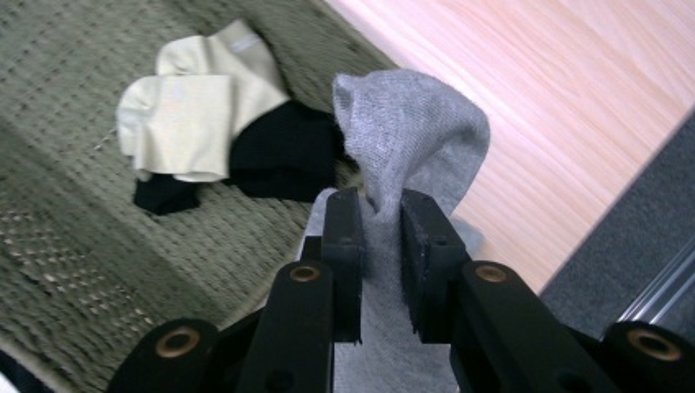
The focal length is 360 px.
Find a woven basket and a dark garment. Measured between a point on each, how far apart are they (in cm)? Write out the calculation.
Woven basket: pixel (112, 269), depth ≈ 30.8 cm
Dark garment: pixel (286, 151), depth ≈ 25.7 cm
Offset across the image ≈ 18.7 cm
Depth offset = 30.8 − 25.7 = 5.1 cm
Total distance = √(offset across the image² + depth offset²) = √(18.7² + 5.1²) = 19.4 cm
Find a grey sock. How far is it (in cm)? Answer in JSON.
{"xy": [413, 126], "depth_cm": 8.7}
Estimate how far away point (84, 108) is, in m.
0.306
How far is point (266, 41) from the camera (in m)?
0.305
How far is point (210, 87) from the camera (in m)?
0.274
